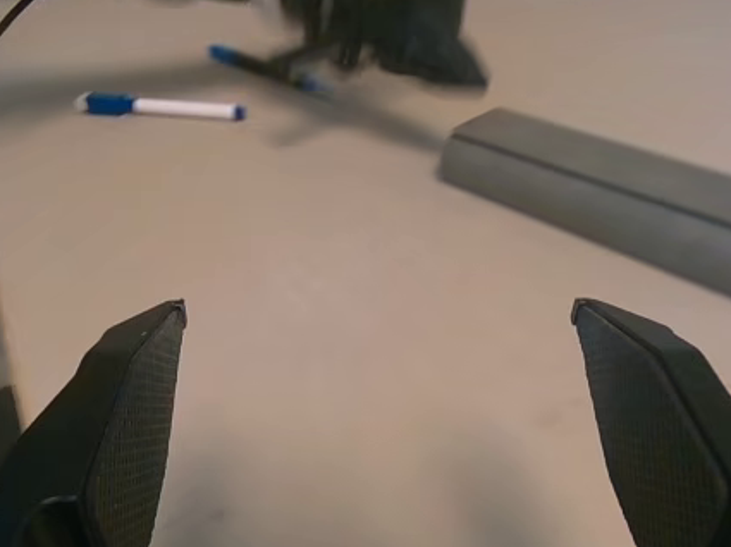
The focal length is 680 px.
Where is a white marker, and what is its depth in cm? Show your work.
Position in the image: (160, 107)
Edge pixels: (76, 102), (244, 116)
Apparent span = sqrt((244 - 76)^2 + (116 - 102)^2) = 169 px
True span ≈ 11.5 cm
Distance from the camera = focal length * true span / apparent span = 680 * 11.5 / 169 = 46.3 cm
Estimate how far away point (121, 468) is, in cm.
9.1
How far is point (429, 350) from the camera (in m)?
0.26
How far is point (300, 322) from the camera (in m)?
0.27
